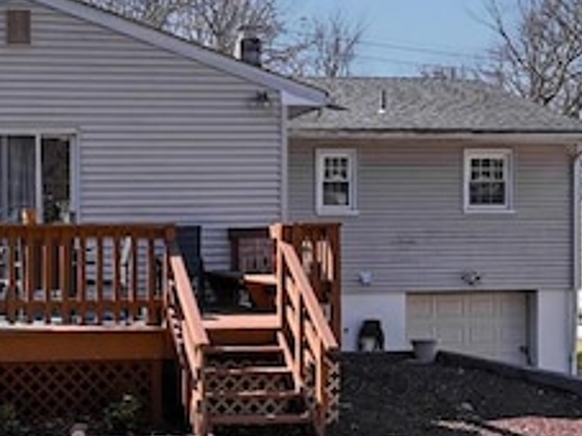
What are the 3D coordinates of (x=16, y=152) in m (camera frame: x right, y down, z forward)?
(-2.99, -0.72, 12.65)

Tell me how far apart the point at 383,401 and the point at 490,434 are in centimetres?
125

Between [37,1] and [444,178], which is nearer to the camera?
[37,1]

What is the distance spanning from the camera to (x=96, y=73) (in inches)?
505

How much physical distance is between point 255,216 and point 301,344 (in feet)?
16.0

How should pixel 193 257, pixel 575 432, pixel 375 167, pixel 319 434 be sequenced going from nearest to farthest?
pixel 319 434 → pixel 575 432 → pixel 193 257 → pixel 375 167

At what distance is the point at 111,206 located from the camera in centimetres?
1289

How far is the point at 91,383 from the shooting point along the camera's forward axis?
29.8ft

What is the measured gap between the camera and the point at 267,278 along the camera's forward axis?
33.8ft

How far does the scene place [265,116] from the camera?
13318 millimetres

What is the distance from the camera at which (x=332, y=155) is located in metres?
19.2

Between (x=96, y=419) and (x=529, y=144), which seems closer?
(x=96, y=419)

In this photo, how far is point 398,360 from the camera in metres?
13.6

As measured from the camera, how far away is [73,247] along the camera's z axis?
9.15 meters

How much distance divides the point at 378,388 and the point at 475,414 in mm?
1081

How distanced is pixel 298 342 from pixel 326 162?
35.8 feet

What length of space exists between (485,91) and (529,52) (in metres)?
19.4

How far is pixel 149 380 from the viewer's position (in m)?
9.15

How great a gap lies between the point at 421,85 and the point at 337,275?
12.9m

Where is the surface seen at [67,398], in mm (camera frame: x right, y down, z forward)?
(-1733, 1410, 9035)

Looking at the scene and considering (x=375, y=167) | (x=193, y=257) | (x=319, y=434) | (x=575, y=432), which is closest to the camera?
(x=319, y=434)

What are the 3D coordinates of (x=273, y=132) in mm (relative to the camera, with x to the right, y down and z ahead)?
(-212, -957, 13316)

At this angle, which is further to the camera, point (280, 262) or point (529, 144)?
point (529, 144)
